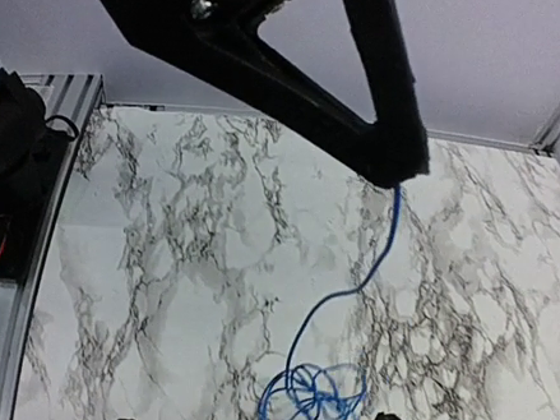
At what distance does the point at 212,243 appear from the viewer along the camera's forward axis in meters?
0.43

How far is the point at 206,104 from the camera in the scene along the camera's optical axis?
591 millimetres

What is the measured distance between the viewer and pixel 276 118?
10.6cm

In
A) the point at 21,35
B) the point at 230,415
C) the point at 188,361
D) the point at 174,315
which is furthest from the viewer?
the point at 21,35

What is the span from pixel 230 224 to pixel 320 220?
97 millimetres

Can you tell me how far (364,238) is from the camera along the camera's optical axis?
0.46 metres

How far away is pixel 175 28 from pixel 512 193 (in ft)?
1.88

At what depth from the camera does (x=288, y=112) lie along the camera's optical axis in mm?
104

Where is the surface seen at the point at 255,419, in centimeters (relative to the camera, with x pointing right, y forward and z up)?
(-1.8, 33.1, -17.0)

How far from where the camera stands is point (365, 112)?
0.63m

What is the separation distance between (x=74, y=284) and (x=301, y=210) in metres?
0.24

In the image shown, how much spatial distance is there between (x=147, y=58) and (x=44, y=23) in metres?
0.15

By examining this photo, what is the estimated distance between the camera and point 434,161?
557 millimetres

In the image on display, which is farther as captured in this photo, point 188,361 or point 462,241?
point 462,241

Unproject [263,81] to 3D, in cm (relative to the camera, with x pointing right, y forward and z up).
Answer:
(-0.4, 10.0, 3.0)

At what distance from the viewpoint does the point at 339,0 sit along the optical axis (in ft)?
1.62

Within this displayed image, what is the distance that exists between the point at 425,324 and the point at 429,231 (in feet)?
0.39

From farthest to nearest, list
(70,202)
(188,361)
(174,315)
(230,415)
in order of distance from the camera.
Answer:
(70,202), (174,315), (188,361), (230,415)

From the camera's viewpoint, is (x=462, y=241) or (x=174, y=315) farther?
(x=462, y=241)

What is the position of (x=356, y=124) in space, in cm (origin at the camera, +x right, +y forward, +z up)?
(1.9, 10.5, 2.1)

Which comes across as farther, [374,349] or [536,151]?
[536,151]

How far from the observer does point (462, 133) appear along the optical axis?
680 millimetres

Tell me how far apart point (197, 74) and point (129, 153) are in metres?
0.41
